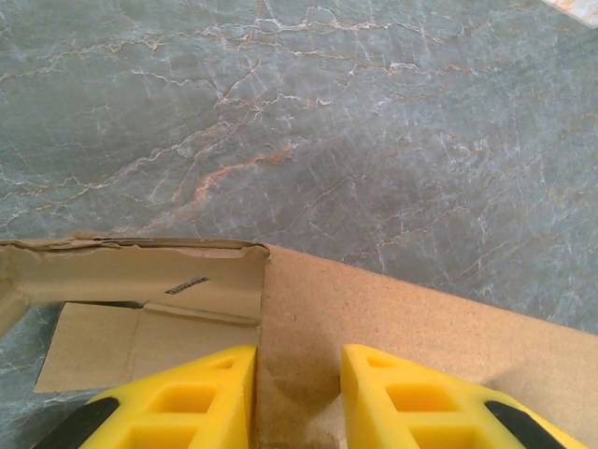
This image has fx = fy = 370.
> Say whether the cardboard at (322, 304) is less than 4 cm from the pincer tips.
yep
